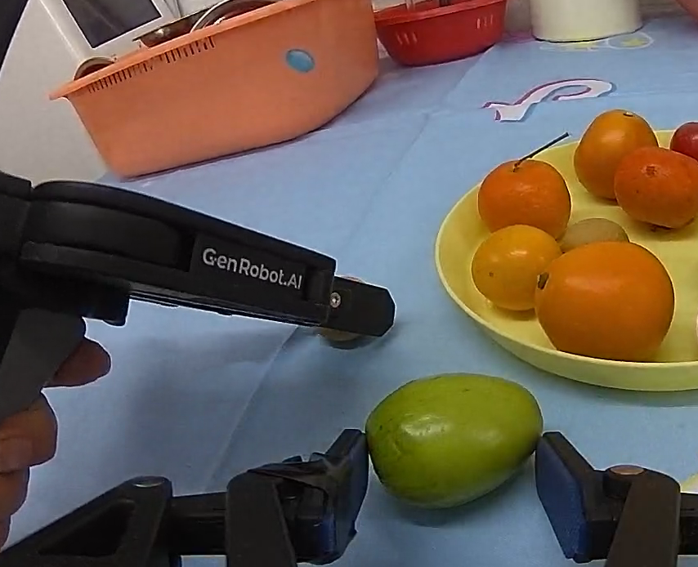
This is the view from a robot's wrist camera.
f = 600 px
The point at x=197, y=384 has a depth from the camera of 0.251m.
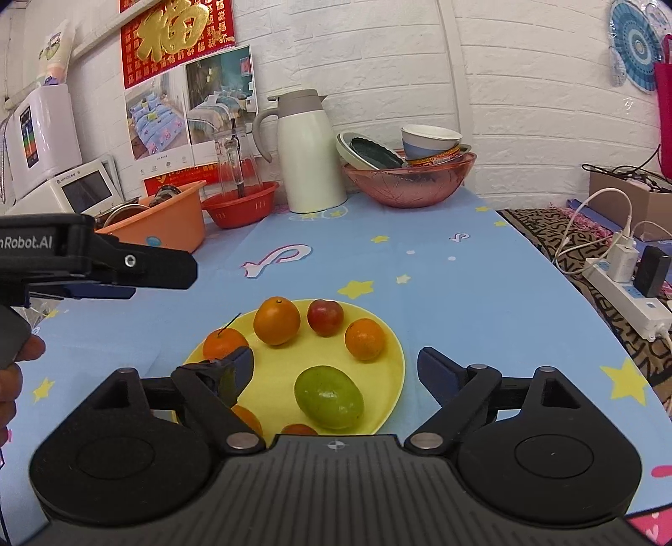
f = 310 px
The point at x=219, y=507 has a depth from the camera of 0.037m.
